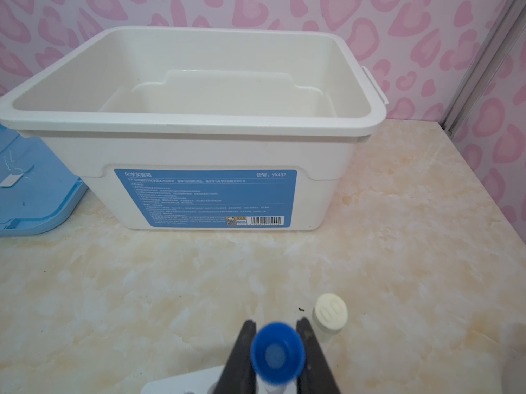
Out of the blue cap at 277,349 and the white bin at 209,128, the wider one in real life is the white bin.
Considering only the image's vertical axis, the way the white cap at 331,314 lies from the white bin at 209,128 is down.
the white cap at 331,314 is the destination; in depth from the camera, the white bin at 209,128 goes closer
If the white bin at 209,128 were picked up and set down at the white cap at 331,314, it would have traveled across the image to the right.
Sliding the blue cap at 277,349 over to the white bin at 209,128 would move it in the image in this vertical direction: up.
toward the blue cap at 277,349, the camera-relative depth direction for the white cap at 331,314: closer
